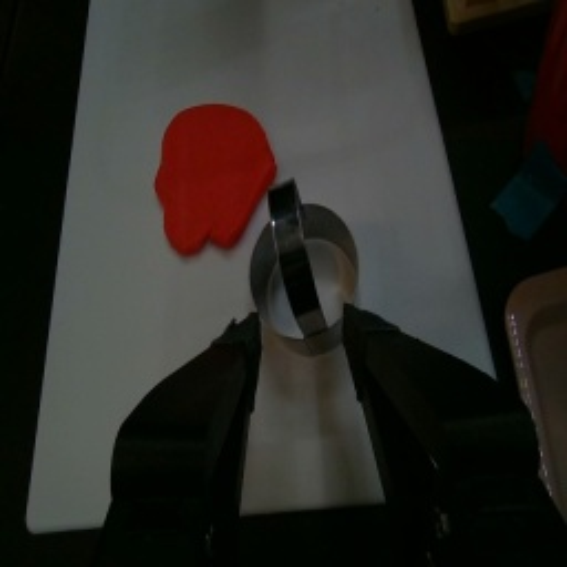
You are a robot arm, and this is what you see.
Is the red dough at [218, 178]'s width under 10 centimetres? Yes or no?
yes

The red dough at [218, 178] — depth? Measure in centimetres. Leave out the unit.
22.9

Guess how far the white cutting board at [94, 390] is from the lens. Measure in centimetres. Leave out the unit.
21.9

